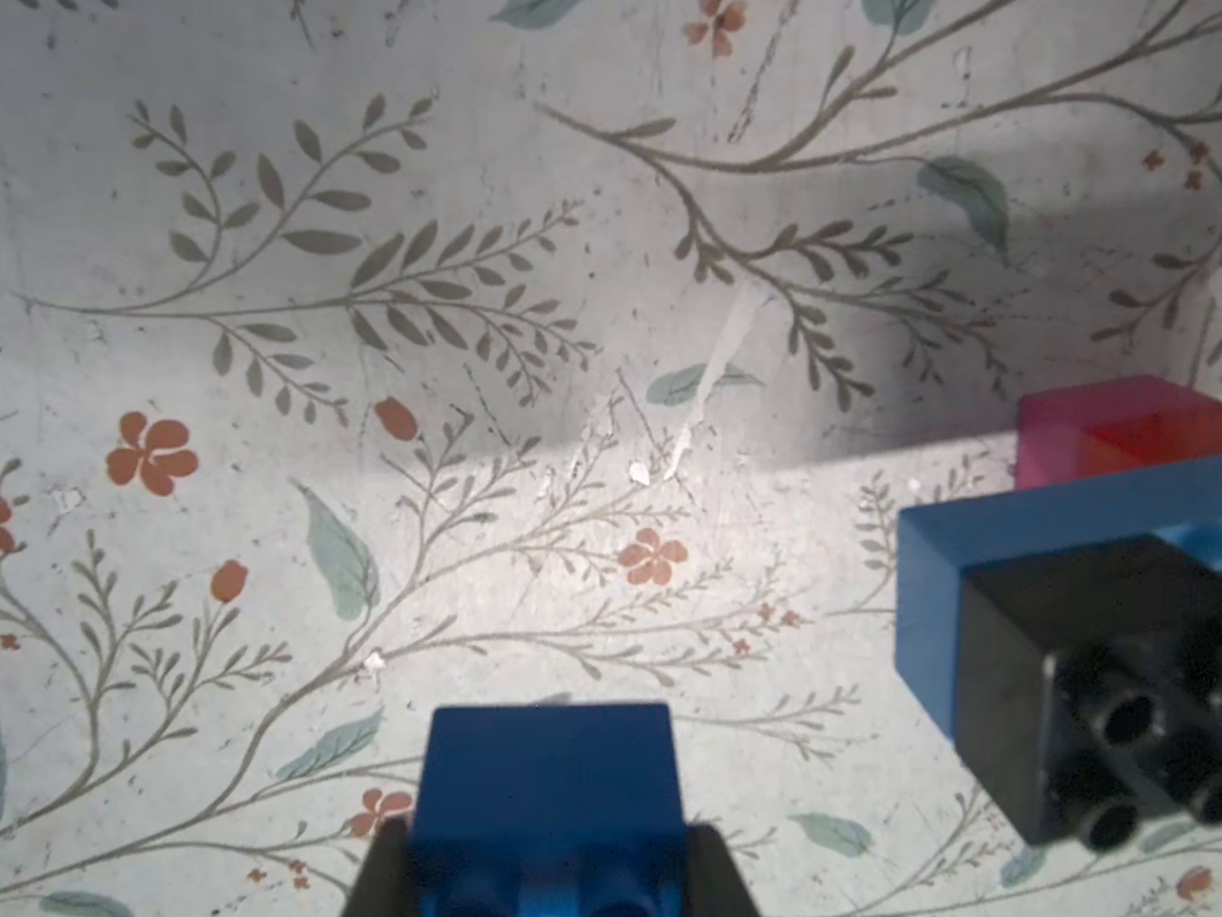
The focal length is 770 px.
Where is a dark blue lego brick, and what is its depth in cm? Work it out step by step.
Pixel: (549, 808)
Opposite edges: (415, 869), (681, 866)
Span in pixels = √((681 - 415)² + (869 - 866)²) = 266 px
Real span ≈ 3.0 cm
Distance = focal length · real span / span in pixels = 770 · 3.0 / 266 = 8.7 cm
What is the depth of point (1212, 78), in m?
0.155
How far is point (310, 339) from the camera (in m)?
0.149
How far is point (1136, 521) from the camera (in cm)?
11.8
